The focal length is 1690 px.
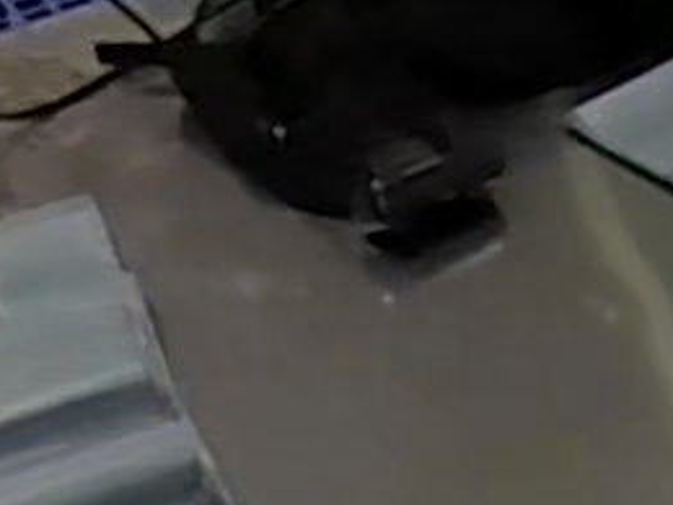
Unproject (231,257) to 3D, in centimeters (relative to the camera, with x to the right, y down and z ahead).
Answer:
(-7.1, 0.4, 115.5)

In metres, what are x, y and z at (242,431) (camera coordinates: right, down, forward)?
(-0.058, 0.109, 1.039)

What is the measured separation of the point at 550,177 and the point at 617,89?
8.8cm

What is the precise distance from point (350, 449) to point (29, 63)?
0.456 meters

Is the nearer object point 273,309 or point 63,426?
point 63,426

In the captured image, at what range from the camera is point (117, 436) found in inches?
38.44

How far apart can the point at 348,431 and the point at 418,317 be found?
10.8 cm

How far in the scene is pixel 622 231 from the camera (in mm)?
1116

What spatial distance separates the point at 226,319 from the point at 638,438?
28.0 cm

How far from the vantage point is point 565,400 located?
3.404 feet

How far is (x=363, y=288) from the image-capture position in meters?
1.136

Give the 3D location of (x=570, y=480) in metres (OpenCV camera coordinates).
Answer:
(0.139, 0.135, 0.998)

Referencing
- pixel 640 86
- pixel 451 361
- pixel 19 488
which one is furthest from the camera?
pixel 640 86

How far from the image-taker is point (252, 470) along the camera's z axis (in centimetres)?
101.3

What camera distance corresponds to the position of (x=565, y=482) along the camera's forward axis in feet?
3.273

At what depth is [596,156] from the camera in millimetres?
1165

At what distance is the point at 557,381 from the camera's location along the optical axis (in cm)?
104.8

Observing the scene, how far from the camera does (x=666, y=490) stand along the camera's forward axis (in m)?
0.979

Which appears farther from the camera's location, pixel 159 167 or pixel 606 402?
pixel 159 167

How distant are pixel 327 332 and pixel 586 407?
17.8 cm

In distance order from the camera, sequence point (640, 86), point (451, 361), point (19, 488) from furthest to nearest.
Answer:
1. point (640, 86)
2. point (451, 361)
3. point (19, 488)

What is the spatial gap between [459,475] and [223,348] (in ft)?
0.589

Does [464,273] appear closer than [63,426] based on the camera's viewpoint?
No
